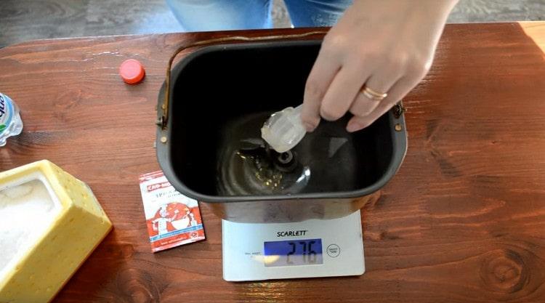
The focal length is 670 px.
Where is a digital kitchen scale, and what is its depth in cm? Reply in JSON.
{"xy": [293, 249], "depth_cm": 70.8}
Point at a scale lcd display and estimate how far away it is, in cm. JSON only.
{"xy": [293, 253], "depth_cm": 70.6}
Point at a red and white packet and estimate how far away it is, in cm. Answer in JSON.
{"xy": [168, 213], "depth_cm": 71.6}
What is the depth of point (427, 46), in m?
0.541
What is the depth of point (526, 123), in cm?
74.4
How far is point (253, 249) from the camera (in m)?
0.708
